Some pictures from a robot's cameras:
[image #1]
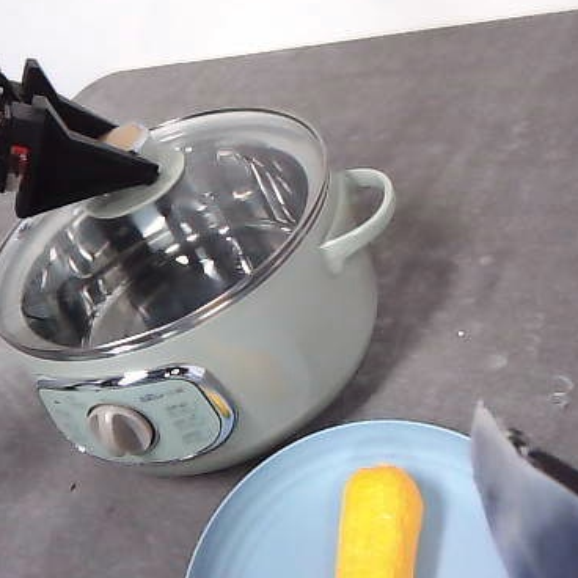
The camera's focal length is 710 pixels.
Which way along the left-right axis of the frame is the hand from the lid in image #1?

right

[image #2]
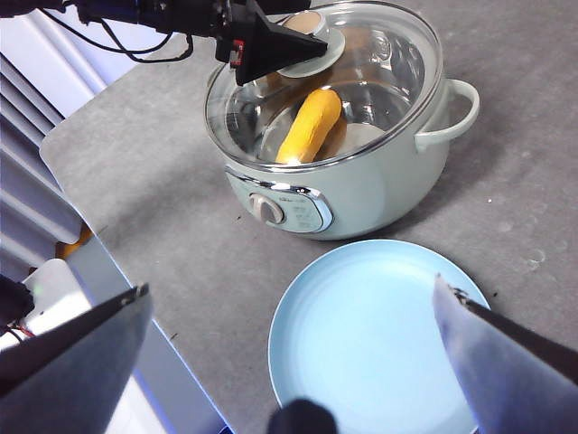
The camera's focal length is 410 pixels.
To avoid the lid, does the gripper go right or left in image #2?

left

